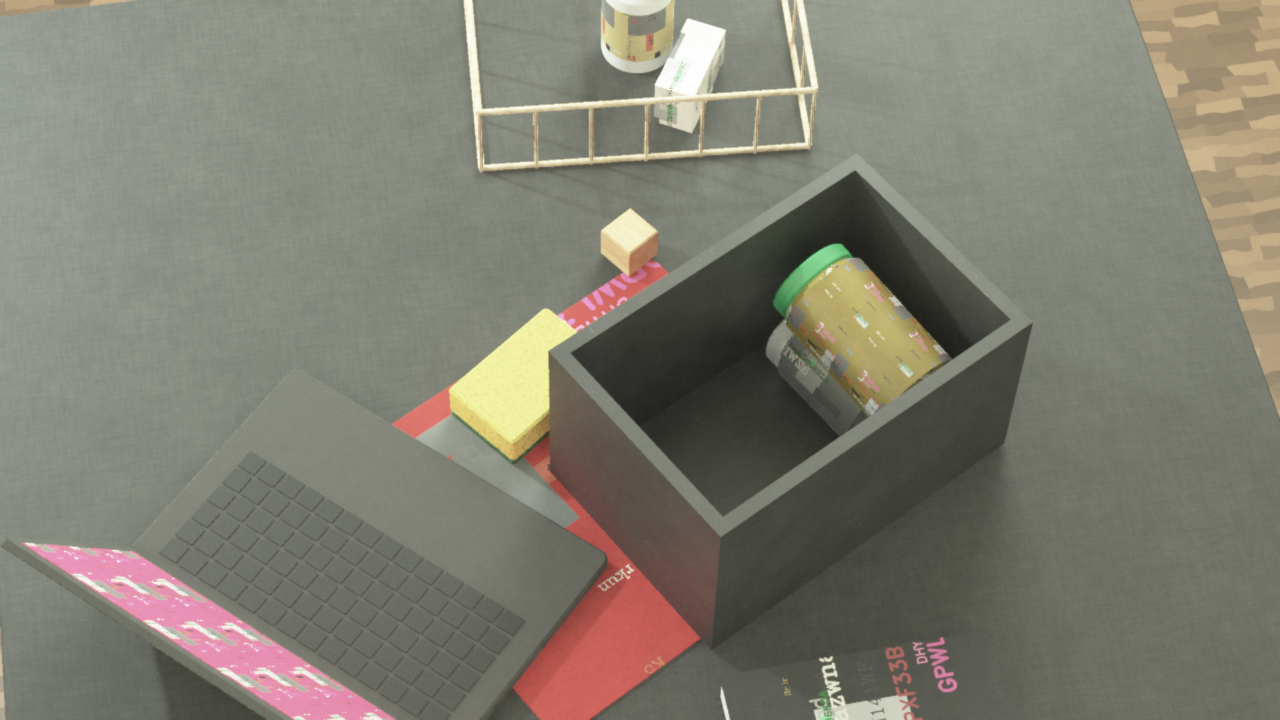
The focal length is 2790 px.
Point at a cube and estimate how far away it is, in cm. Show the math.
Location: (629, 242)
Opposite edges: (609, 225), (649, 259)
Span in the image = sqrt((649 - 609)**2 + (259 - 225)**2) = 52 px
Physical span ~ 4.4 cm
Depth = focal length * physical span / span in the image = 2790 * 4.4 / 52 = 236.1 cm
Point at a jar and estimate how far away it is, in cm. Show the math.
Location: (857, 328)
Opposite edges: (800, 265), (910, 388)
Span in the image = sqrt((910 - 800)**2 + (388 - 265)**2) = 165 px
Physical span ~ 12.7 cm
Depth = focal length * physical span / span in the image = 2790 * 12.7 / 165 = 214.7 cm
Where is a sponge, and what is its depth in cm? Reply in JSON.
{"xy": [512, 389], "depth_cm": 218.9}
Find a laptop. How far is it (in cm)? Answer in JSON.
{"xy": [337, 570], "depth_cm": 212.1}
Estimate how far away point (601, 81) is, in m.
2.411
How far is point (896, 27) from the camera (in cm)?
245.1
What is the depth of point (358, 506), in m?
2.154
